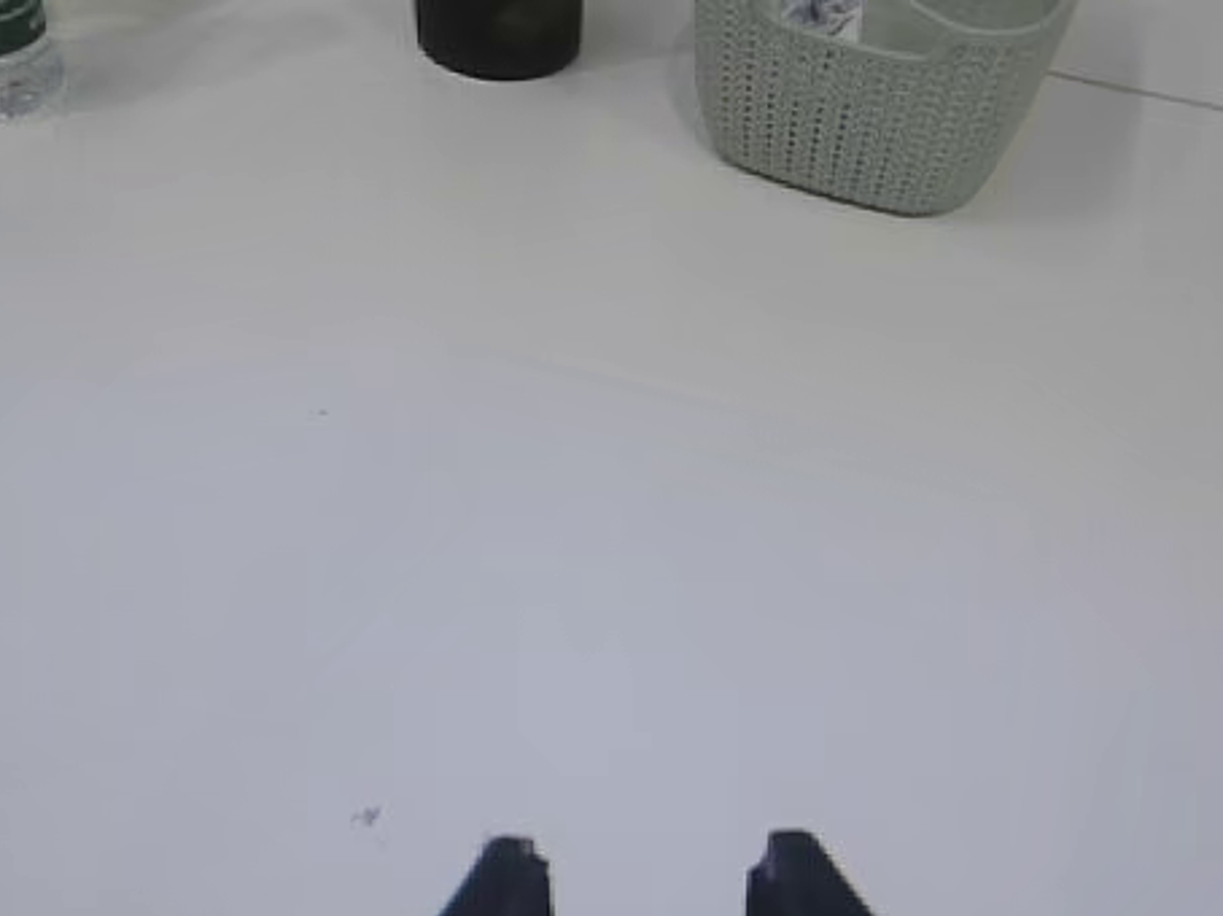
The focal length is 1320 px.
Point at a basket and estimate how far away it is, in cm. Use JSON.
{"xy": [895, 119], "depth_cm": 53.2}
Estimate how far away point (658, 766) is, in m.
0.39
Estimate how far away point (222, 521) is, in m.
0.43
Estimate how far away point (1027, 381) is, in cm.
51.3
